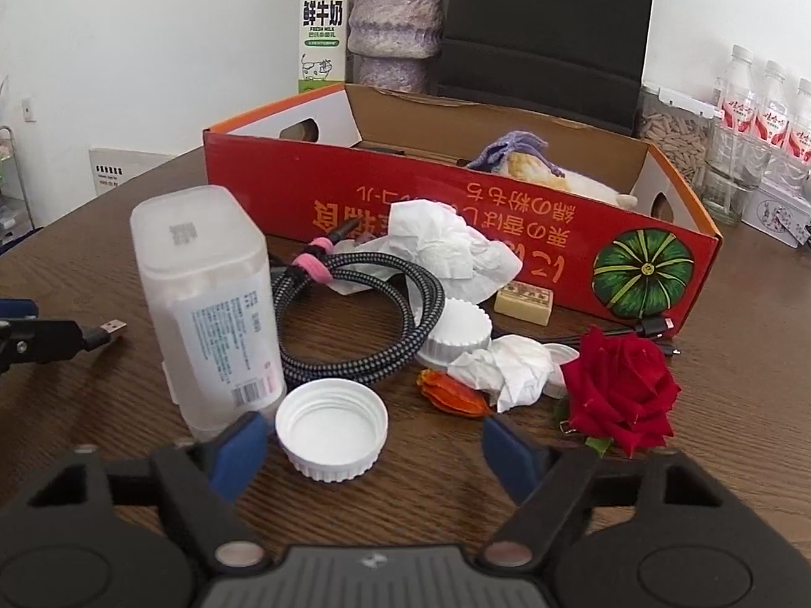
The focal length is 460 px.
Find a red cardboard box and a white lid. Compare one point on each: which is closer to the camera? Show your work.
Red cardboard box: at (315, 160), depth ≈ 25.7 cm
White lid: at (332, 424), depth ≈ 16.4 cm
Comparison: 16.4 < 25.7
Answer: white lid
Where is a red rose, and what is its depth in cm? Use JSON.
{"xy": [622, 388], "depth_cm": 16.4}
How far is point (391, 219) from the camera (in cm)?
23.3
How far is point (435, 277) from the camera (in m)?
0.223
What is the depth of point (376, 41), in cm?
52.5
